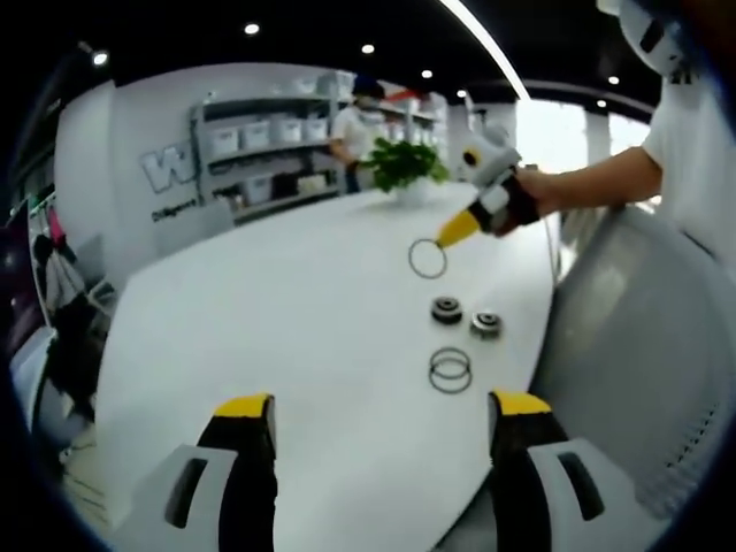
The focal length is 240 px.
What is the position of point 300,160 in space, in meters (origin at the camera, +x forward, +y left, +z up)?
(2.623, 0.917, 1.487)

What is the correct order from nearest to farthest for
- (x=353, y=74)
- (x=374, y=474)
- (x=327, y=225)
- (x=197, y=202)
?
(x=374, y=474) → (x=327, y=225) → (x=197, y=202) → (x=353, y=74)

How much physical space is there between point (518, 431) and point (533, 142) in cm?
530.2

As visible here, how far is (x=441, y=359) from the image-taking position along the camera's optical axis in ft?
0.823

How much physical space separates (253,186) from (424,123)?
3041 mm

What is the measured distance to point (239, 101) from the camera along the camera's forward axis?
4.902ft

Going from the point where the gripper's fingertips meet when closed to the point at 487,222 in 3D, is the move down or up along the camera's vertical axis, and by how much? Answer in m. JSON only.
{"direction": "up", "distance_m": 0.123}

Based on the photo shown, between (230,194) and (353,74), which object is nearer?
(230,194)

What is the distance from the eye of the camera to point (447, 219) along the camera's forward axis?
773 millimetres

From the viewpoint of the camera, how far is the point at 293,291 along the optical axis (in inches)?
16.20

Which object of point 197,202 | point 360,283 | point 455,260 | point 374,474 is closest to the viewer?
point 374,474

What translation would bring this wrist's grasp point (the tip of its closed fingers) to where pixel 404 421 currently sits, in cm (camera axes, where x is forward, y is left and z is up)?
(7.3, -2.1, -6.3)

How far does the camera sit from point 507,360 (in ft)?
0.766

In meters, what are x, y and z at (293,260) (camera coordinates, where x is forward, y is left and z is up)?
(0.543, 0.190, 0.051)

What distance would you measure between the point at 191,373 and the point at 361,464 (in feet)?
0.806

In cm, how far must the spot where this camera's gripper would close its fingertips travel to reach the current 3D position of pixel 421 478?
9.7

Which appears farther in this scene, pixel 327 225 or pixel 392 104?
pixel 392 104

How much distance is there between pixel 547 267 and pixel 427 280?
10.68 inches

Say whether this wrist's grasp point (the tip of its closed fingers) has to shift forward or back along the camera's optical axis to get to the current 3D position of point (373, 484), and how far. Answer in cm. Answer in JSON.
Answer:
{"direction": "forward", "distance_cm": 2.1}

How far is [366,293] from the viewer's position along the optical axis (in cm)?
38.6

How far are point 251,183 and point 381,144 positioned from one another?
5.680 feet

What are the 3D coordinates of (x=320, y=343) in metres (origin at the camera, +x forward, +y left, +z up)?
(0.291, 0.069, -0.075)

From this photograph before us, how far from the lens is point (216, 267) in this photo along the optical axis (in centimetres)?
56.6

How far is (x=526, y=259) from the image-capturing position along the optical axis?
457 millimetres

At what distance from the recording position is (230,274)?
51.1cm

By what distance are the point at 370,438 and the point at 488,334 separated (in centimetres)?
17.8
